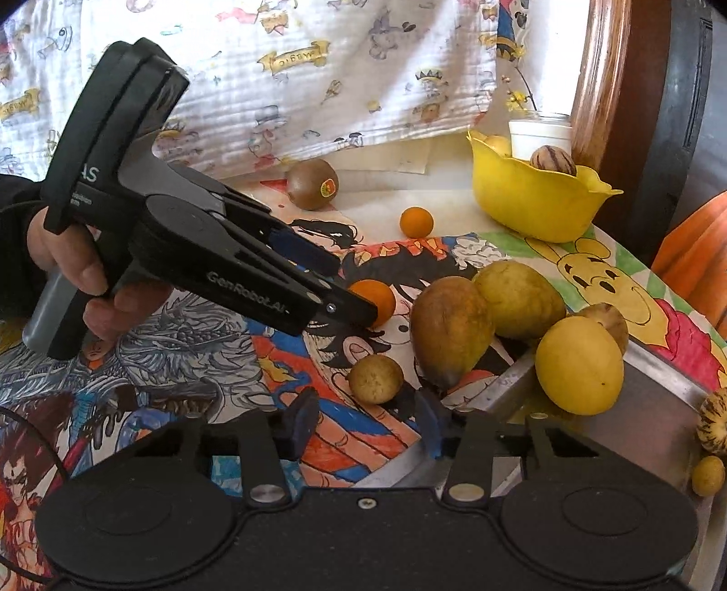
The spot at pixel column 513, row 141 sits 35.1 cm from the camera.
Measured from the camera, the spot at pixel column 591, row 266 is 36.4 cm away.
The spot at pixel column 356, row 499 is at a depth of 5.5 cm.
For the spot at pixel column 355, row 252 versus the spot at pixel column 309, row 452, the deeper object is the spot at pixel column 355, row 252.
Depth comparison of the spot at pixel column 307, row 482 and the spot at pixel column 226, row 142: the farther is the spot at pixel column 226, row 142.
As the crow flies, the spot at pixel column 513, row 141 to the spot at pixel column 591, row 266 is 18.6 cm.
